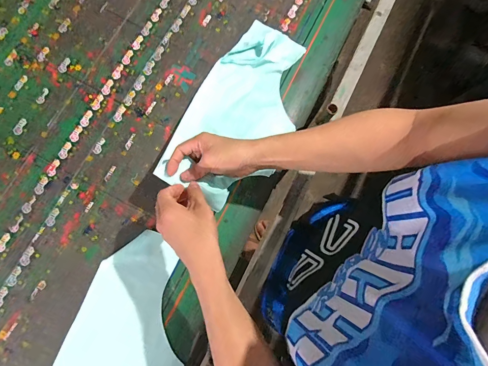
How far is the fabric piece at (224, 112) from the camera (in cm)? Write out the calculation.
Opposite edges: (274, 28), (169, 185)
True span ~ 35.4 cm
Span in the image = sqrt((274 - 169)**2 + (185 - 28)**2) = 189 px
Focal length ~ 300 px
Depth = focal length * true span / span in the image = 300 * 35.4 / 189 = 56.2 cm
